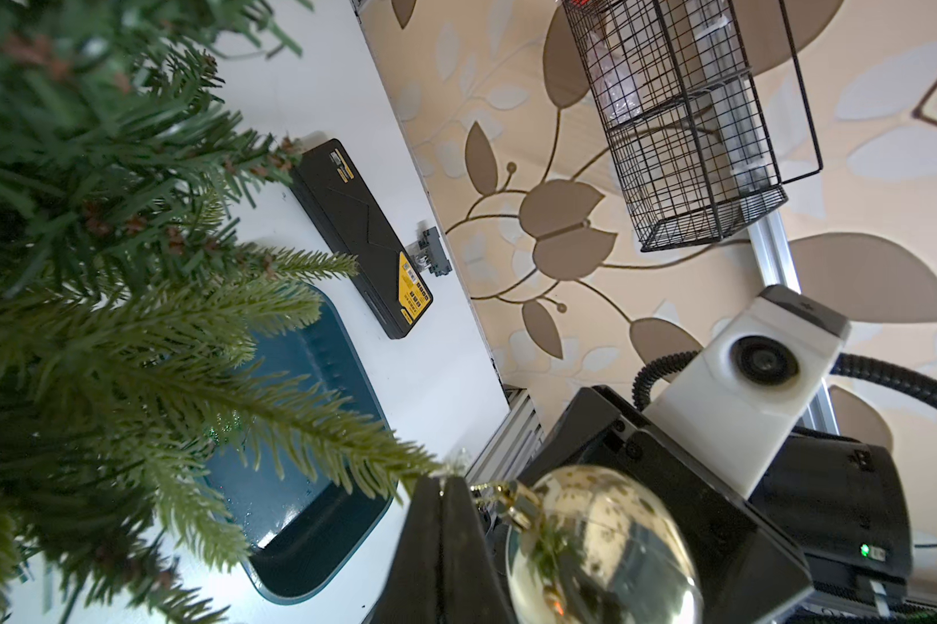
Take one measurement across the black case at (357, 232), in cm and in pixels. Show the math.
True span ≈ 24.4 cm
Endpoints: (307, 152), (414, 323)
Apparent span = √((414 - 307)² + (323 - 152)²) = 202 px
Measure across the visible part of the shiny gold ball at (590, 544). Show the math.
True span ≈ 5.3 cm
Endpoints: (507, 544), (685, 544)
Apparent span = 685 - 507 = 178 px
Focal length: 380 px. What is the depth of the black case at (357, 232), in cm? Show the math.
Distance = focal length × true span / apparent span = 380 × 24.4 / 202 = 45.9 cm
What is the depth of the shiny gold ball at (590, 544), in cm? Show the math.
Distance = focal length × true span / apparent span = 380 × 5.3 / 178 = 11.3 cm
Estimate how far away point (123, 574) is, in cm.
8.7
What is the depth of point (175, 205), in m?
0.108
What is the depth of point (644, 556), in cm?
11.1
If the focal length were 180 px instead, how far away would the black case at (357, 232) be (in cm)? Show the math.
Distance = focal length × true span / apparent span = 180 × 24.4 / 202 = 21.7 cm
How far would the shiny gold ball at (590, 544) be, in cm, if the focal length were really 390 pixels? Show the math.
Distance = focal length × true span / apparent span = 390 × 5.3 / 178 = 11.6 cm
